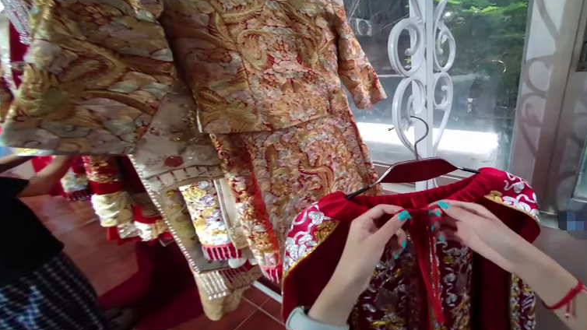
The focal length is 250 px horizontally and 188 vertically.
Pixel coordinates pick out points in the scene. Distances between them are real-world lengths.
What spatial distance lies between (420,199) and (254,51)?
0.45 meters

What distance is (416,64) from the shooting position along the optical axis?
0.932 feet

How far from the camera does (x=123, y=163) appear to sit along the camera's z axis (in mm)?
753

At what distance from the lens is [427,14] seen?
25.7cm

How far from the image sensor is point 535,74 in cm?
37.1

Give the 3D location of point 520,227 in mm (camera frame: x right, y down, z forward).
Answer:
(370, 152, 355)

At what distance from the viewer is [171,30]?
0.41m

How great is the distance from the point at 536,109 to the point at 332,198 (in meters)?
0.53

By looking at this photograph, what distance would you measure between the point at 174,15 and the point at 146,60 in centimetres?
9.5

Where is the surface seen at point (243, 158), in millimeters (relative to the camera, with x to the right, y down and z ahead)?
(-88, -20, 563)

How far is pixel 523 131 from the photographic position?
1.513 feet

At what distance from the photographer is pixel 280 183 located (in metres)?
0.61

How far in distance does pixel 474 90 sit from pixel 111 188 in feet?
2.90

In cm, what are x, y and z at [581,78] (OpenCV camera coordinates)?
(56.9, -21.9, 31.5)

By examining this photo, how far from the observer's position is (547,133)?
1.390 feet

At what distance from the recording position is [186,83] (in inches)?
19.28
